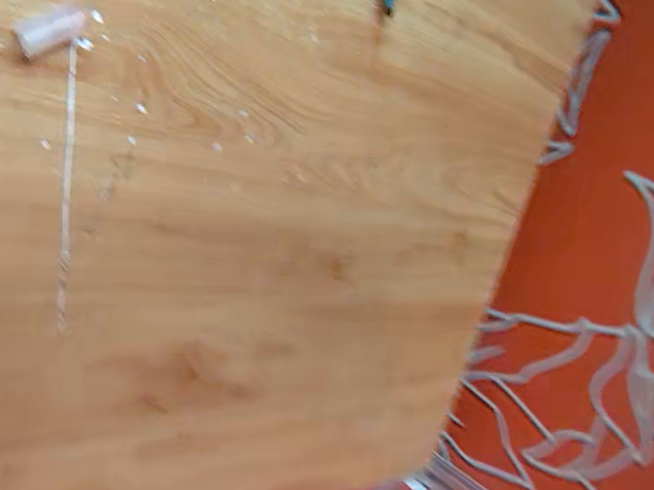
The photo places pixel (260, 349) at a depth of 48 cm.
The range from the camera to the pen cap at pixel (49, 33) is 27 cm.
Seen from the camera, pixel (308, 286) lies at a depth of 50 cm.
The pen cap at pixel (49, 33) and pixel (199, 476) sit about 35 cm from each other.
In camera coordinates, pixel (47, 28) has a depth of 27 cm.
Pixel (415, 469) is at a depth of 76 cm.
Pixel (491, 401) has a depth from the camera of 79 cm.
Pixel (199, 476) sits 47 cm from the camera.
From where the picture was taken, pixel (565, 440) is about 74 cm away.
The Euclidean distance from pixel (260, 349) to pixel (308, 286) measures 6 cm.
